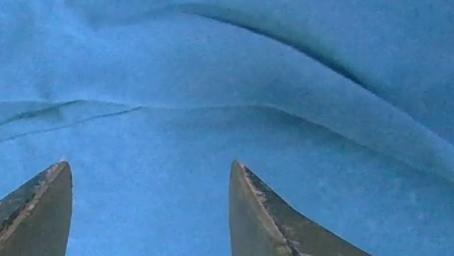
Input: Moving forward 10 centimetres along where it's aimed, does the hand stay short of the blue cloth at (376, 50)? (yes/no)
Output: no
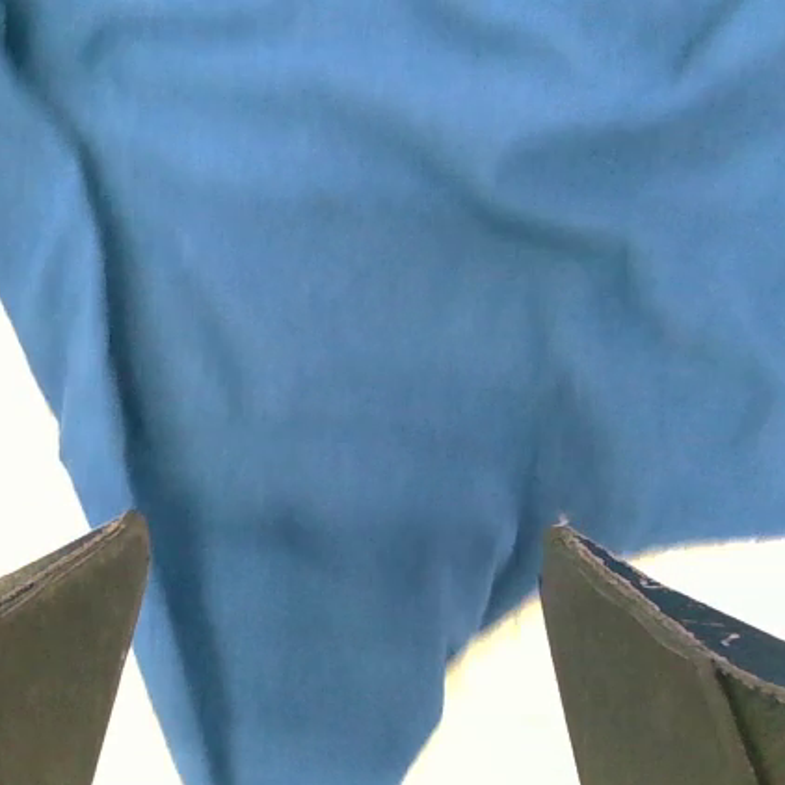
Input: Moving forward 5.1 centimetres along where it's aimed, does the hand stay short of the blue t-shirt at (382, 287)? (yes/no)
Output: yes
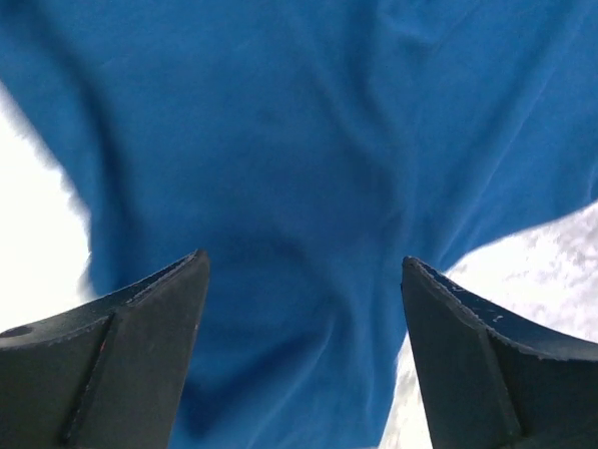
Input: Moving forward 4 centimetres along where it's aimed, does the hand stay short of the blue t-shirt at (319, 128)? (yes/no)
Output: yes
